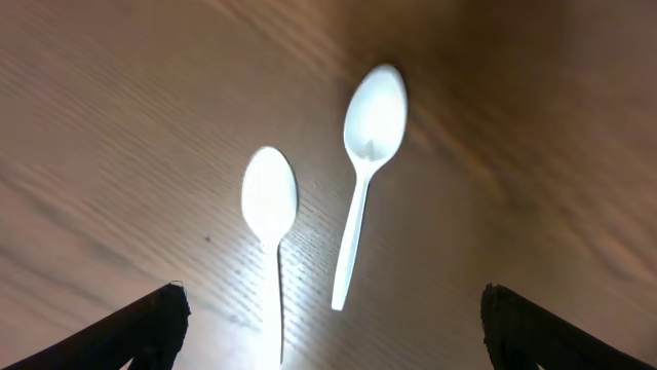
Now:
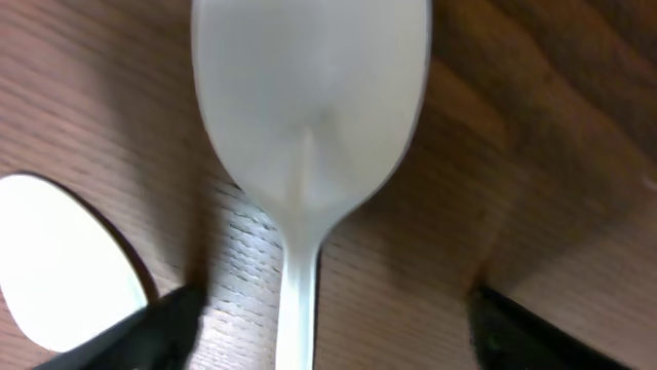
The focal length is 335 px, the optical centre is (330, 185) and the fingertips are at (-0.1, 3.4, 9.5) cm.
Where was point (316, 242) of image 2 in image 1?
[369, 176]
